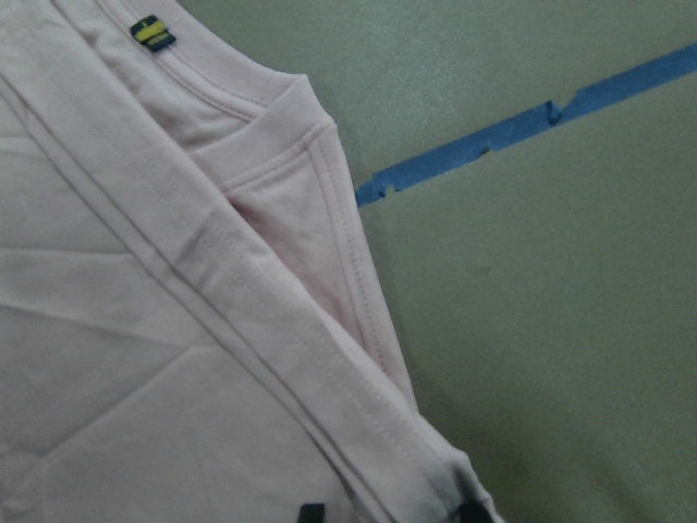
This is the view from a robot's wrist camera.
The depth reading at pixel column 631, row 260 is 167 millimeters.
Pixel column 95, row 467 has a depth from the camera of 163 millimeters.
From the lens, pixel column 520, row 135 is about 180 millimeters away.
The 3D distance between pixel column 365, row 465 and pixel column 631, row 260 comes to 109 millimeters.
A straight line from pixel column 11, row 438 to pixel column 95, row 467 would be 31 millimeters long.
